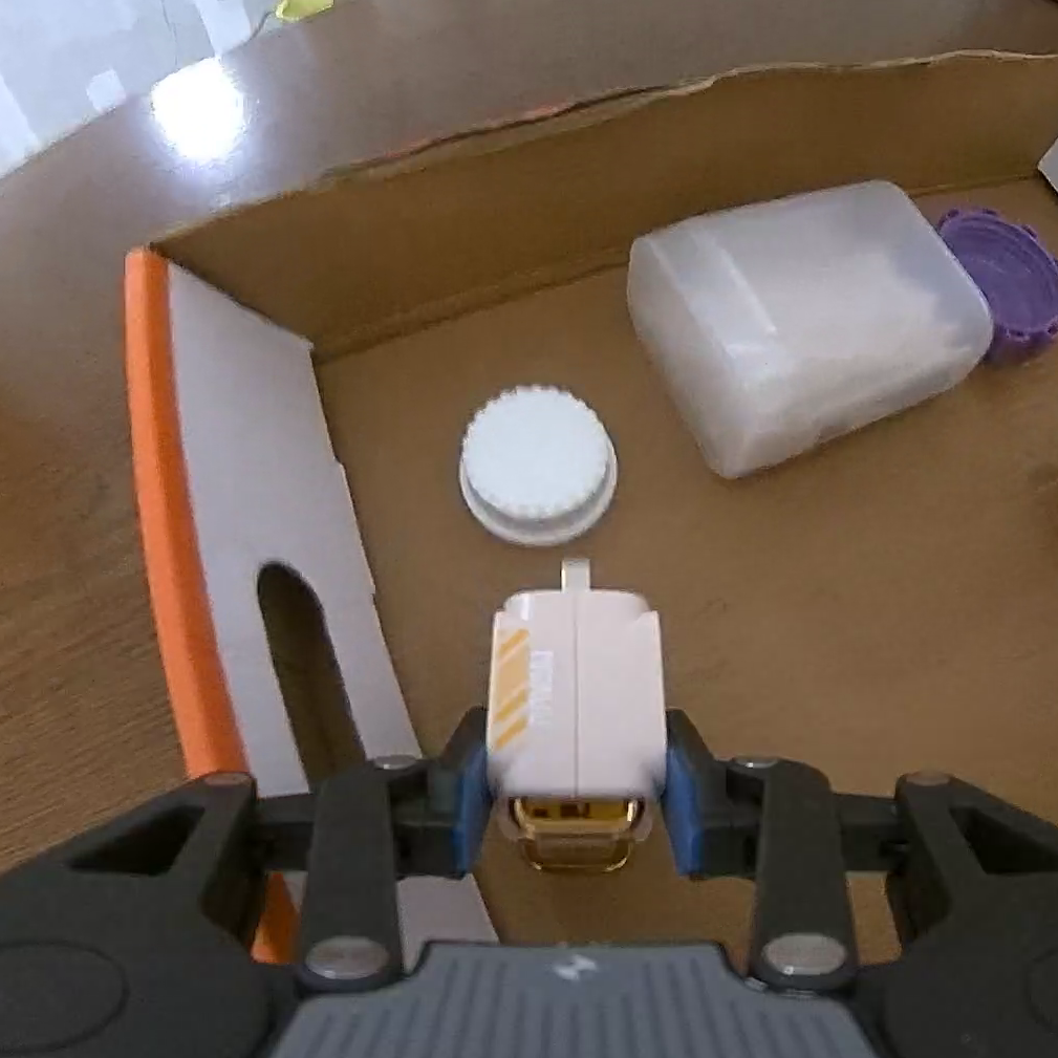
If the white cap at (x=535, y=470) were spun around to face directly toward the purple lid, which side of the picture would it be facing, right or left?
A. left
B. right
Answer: B
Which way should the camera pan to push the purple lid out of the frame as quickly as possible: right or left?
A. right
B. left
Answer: B
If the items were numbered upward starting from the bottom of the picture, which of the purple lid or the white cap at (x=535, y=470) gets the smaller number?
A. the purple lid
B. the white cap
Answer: B
